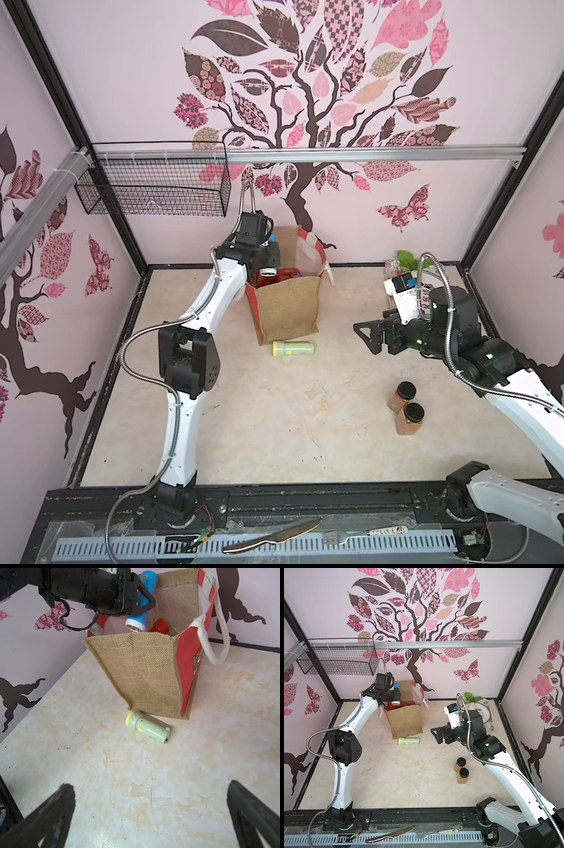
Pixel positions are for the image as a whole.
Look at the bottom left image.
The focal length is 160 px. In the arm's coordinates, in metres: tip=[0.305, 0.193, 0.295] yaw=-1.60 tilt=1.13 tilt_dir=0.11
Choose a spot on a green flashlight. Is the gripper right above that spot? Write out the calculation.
Green flashlight: pixel (148, 729)
Spot straight below the gripper: (189, 818)
Error right in the picture ≈ -0.076 m
Error up in the picture ≈ 0.173 m
Picture right, in the arm's axes = (cos(yaw), sin(yaw)) = (cos(-1.60), sin(-1.60)) = (-0.029, -1.000)
Picture up, in the arm's axes = (-sin(yaw), cos(yaw)) = (1.000, -0.029)
Move = error right × picture right + error up × picture up = -0.076 × (-0.029, -1.000) + 0.173 × (1.000, -0.029) = (0.175, 0.071) m
Goal = tip + move = (0.305, 0.193) + (0.175, 0.071) = (0.480, 0.264) m
Distance to move = √(0.175² + 0.071²) = 0.189 m
Lined up (within 0.02 m)? 0.189 ≥ 0.02, so no
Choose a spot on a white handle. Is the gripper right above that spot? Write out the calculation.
White handle: pixel (201, 631)
Spot straight below the gripper: (189, 818)
Error right in the picture ≈ 0.066 m
Error up in the picture ≈ 0.215 m
Picture right, in the arm's axes = (cos(yaw), sin(yaw)) = (cos(-1.60), sin(-1.60)) = (-0.029, -1.000)
Picture up, in the arm's axes = (-sin(yaw), cos(yaw)) = (1.000, -0.029)
Move = error right × picture right + error up × picture up = 0.066 × (-0.029, -1.000) + 0.215 × (1.000, -0.029) = (0.213, -0.072) m
Goal = tip + move = (0.305, 0.193) + (0.213, -0.072) = (0.518, 0.121) m
Distance to move = √(0.213² + (-0.072)²) = 0.225 m
Lined up (within 0.02 m)? 0.225 ≥ 0.02, so no
